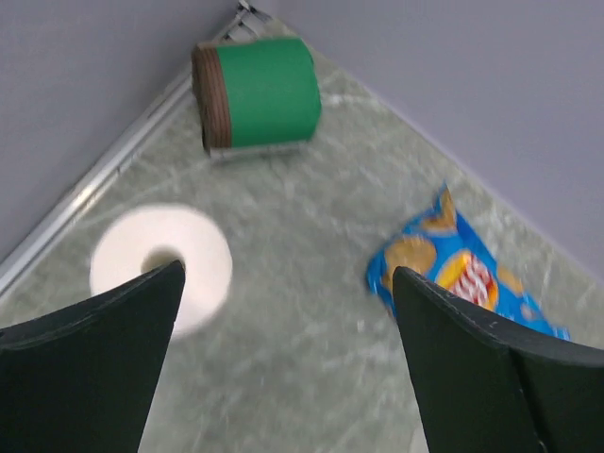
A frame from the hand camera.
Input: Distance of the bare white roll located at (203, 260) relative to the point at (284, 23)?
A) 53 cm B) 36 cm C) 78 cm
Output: B) 36 cm
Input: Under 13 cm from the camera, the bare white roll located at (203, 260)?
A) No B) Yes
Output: A) No
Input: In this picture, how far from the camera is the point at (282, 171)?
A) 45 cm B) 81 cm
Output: A) 45 cm
